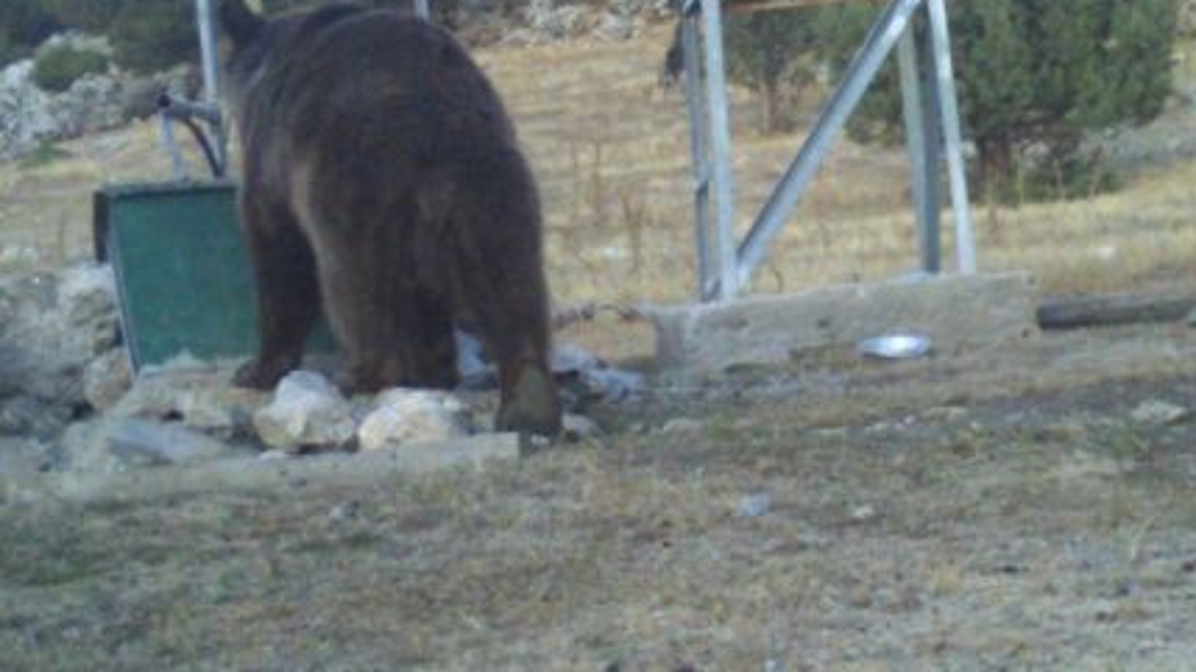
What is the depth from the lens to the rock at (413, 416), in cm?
851.6
